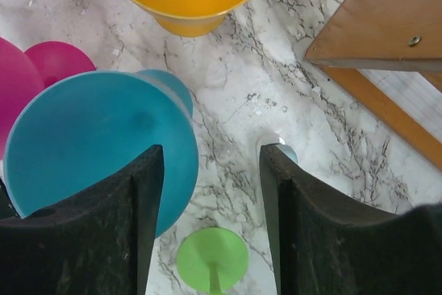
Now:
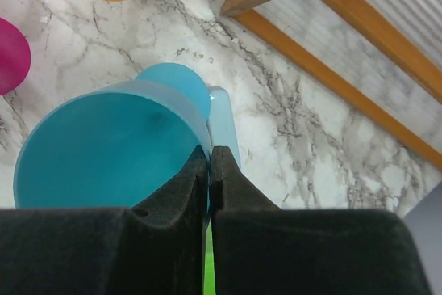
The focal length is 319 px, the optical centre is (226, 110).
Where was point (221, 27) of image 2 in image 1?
[302, 73]
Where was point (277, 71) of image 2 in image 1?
[363, 129]
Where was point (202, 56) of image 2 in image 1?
[274, 104]
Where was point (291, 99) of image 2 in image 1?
[375, 162]
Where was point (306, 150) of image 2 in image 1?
hidden
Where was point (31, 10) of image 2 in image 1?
[105, 42]
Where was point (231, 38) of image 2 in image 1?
[311, 86]
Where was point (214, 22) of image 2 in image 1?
[295, 67]
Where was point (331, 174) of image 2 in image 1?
hidden
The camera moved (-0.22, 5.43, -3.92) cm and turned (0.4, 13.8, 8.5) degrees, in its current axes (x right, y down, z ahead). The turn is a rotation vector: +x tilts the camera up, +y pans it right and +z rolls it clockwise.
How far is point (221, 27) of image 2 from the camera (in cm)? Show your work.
Same point in image 1: (302, 73)
Lens distortion: small
With the camera's turn undone = (302, 73) rotated by (-0.4, -13.8, -8.5) degrees = (218, 71)
Parallax in y = 71 - 27 = 44 px
Pixels from centre = 71 - 110 = -39 px
Depth = (focal length * move down - pixels from centre * move ahead) / parallax = (319 * 5.43 - (-39) * (-3.92)) / 44 = (1732.17 - 152.88) / 44 = 1579.29 / 44 = 35.9 cm
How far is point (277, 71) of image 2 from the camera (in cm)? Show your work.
Same point in image 1: (363, 129)
Lens distortion: small
With the camera's turn undone = (363, 129) rotated by (-0.4, -13.8, -8.5) degrees = (281, 116)
Parallax in y = 116 - 71 = 45 px
Pixels from centre = 116 - 110 = 6 px
Depth = (focal length * move down - pixels from centre * move ahead) / parallax = (319 * 5.43 - 6 * (-3.92)) / 45 = (1732.17 - (-23.52)) / 45 = 1755.69 / 45 = 39.0 cm
